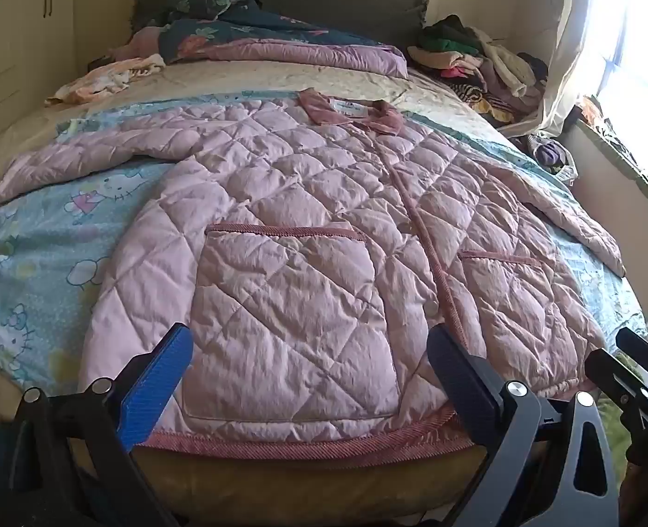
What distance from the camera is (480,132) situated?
0.787 metres

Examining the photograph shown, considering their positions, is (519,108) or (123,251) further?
(519,108)

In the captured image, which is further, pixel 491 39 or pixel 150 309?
pixel 491 39

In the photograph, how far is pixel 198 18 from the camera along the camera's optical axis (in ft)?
3.077

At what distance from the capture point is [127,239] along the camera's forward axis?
8.45 inches

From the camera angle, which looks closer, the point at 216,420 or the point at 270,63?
the point at 216,420

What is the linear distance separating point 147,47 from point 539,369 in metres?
1.750

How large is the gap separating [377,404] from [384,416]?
0.011 m

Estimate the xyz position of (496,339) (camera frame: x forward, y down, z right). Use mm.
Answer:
(228, 72, 163)

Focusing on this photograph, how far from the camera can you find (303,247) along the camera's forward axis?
9.40 inches

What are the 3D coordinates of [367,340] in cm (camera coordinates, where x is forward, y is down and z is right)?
(20.1, 5.6, 3.2)

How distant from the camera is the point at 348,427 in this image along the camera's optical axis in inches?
6.61

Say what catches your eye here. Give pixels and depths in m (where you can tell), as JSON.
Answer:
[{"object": "pink quilted jacket", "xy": [308, 213], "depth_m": 0.275}, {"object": "bed", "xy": [308, 469], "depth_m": 0.158}, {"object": "light blue cartoon-print sheet", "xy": [29, 250]}]

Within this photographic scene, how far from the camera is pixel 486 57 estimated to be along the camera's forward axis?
50.33 inches

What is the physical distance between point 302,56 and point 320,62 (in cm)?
8.8

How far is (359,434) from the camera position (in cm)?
16.6

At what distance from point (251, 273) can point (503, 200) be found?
395 mm

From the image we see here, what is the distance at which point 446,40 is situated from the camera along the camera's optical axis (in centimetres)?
129.2
